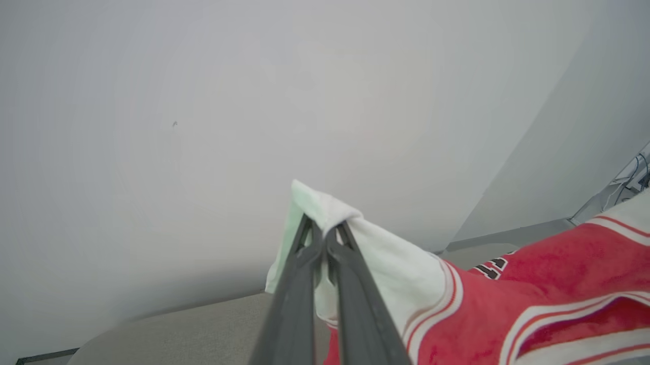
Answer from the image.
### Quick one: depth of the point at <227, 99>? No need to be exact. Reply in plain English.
33cm from the camera.

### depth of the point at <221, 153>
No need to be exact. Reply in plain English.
The depth is 38cm.

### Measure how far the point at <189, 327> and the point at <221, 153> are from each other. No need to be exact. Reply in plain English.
Best guess: 33cm.

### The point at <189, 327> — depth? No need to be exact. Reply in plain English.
About 45cm from the camera.

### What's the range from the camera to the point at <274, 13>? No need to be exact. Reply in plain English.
Depth: 29cm.

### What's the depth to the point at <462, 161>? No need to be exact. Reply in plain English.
Roughly 63cm from the viewpoint.

